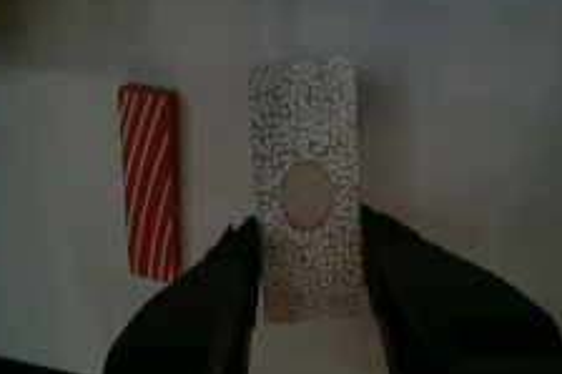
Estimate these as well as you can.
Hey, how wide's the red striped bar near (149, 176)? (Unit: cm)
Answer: 2.8 cm
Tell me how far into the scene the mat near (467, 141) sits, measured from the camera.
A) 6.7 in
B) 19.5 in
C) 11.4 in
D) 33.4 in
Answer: A
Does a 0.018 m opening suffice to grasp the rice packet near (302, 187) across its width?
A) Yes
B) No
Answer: B
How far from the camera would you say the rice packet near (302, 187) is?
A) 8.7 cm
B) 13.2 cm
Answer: B
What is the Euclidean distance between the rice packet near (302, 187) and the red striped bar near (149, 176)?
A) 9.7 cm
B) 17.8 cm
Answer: A
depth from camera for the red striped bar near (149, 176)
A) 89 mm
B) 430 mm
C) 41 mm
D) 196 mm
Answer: D
